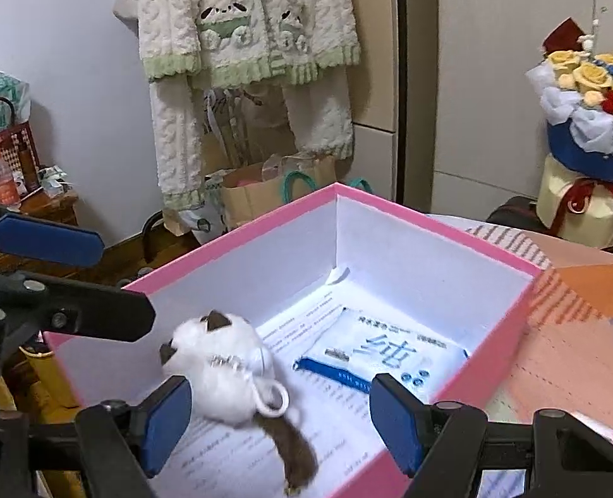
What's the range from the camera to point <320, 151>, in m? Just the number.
1.352
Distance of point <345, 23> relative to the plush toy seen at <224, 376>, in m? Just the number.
1.040
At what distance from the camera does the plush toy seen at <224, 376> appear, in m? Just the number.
0.305
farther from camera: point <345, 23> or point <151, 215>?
point <151, 215>
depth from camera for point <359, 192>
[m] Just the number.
0.419
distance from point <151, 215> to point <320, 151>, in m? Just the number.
0.773
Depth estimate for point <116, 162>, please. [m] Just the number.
1.569
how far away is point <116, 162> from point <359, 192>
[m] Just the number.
1.383
